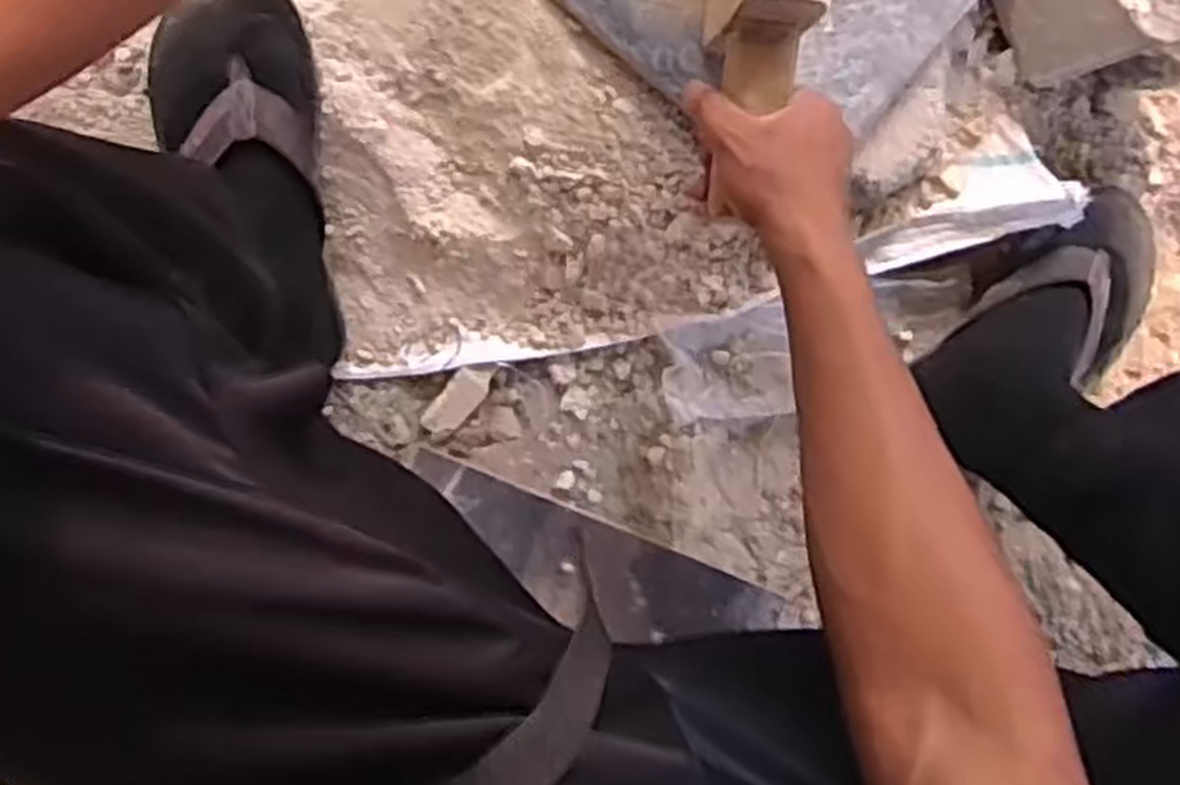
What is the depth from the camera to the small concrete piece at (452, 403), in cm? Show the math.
Opposite edges: (485, 368), (429, 436)
True span across the view ≈ 6.3 cm
Apparent span = sqrt((485 - 429)^2 + (436 - 368)^2) = 88 px
Focal length ≈ 1000 px
Distance from the camera = focal length * true span / apparent span = 1000 * 6.3 / 88 = 71.6 cm
